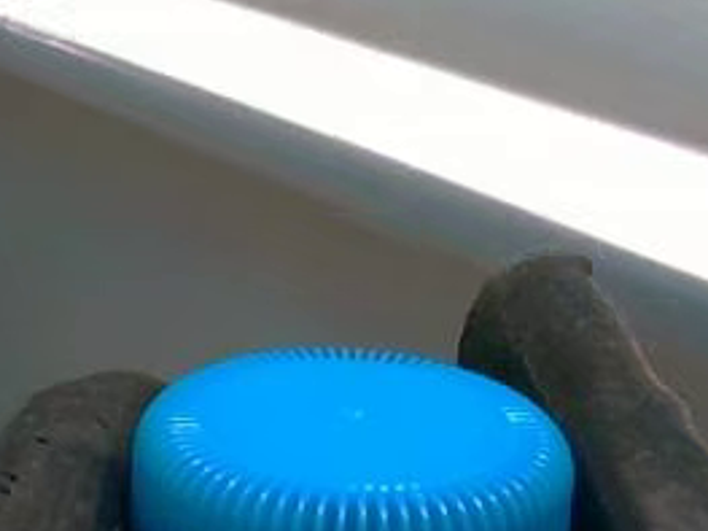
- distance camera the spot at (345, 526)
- 0.064 meters
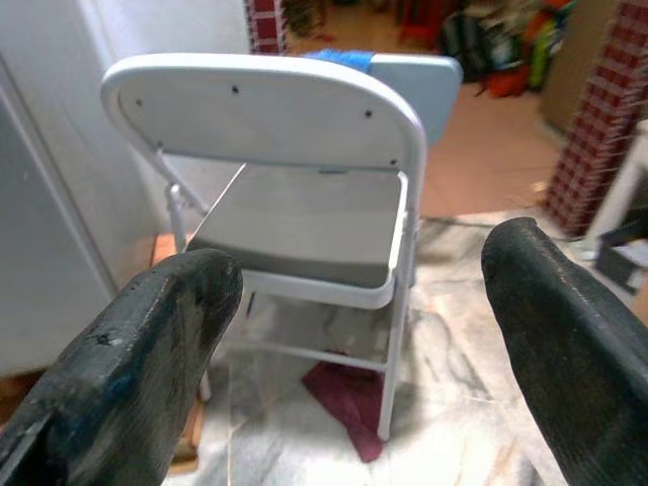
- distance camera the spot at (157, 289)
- 0.070 meters
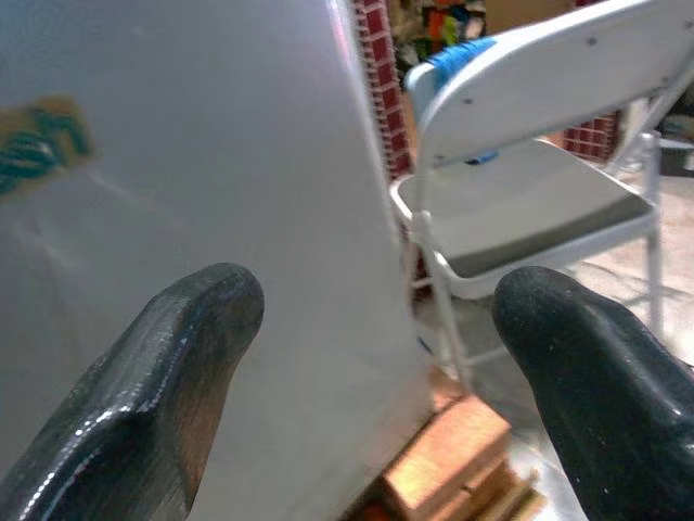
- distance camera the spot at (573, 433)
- 0.075 meters
